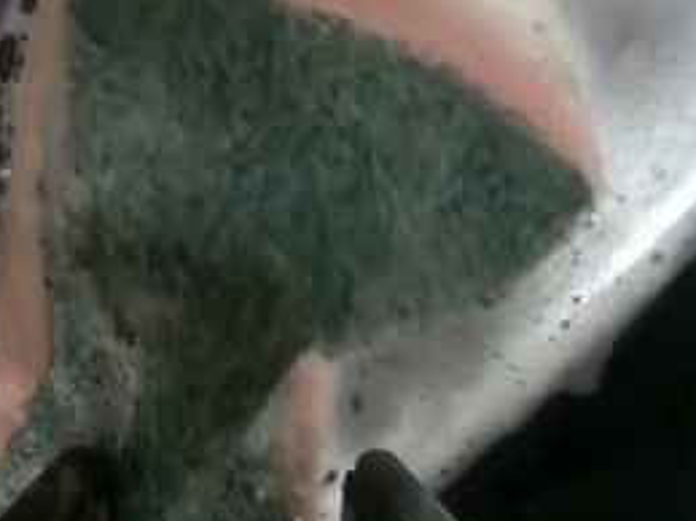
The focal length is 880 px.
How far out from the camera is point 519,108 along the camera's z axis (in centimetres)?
10.2

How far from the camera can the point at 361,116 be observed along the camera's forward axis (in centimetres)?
9.8

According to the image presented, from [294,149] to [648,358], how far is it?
5.0 centimetres

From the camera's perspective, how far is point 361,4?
0.305ft

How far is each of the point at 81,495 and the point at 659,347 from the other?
70mm

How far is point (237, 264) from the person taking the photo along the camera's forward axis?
10.1 cm

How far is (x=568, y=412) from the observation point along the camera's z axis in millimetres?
117

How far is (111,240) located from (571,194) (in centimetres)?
5.4

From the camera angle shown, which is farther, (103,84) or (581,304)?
(581,304)

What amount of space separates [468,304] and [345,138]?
0.090 ft

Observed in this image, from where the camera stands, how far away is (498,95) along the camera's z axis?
101 millimetres

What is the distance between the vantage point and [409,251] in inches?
4.18

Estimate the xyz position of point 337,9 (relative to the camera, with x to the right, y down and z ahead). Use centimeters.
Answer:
(-0.1, -2.7, 9.3)

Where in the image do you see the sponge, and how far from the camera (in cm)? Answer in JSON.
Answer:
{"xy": [310, 181], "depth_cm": 9.9}

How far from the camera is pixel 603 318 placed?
0.378 ft

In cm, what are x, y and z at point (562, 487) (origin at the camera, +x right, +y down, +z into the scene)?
(2.6, 2.7, 11.4)

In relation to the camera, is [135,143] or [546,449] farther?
[546,449]
